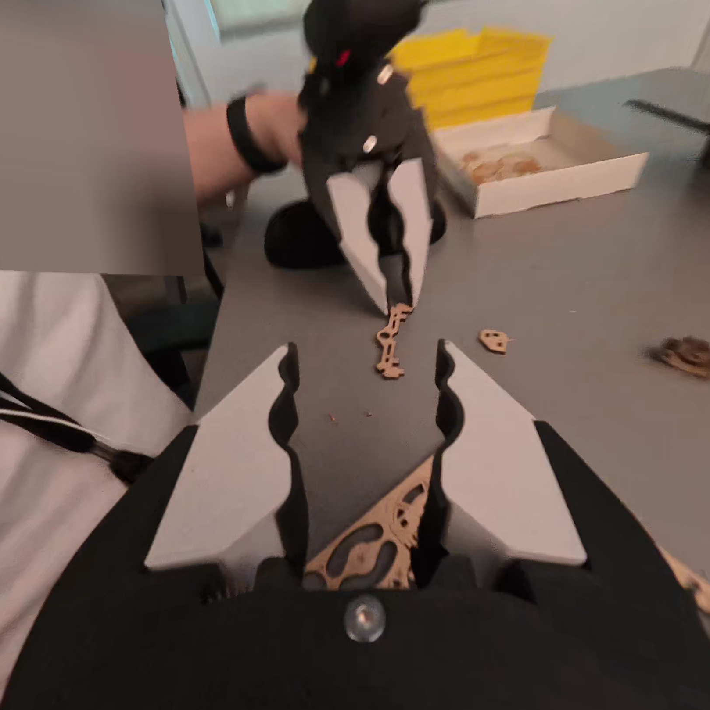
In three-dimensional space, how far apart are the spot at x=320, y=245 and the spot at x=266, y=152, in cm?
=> 8.7
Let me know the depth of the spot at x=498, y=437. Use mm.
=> 84
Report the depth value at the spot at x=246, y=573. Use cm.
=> 6.5
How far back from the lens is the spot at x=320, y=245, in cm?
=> 34.0
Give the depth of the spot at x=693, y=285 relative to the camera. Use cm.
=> 25.3
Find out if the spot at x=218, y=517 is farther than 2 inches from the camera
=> Yes.
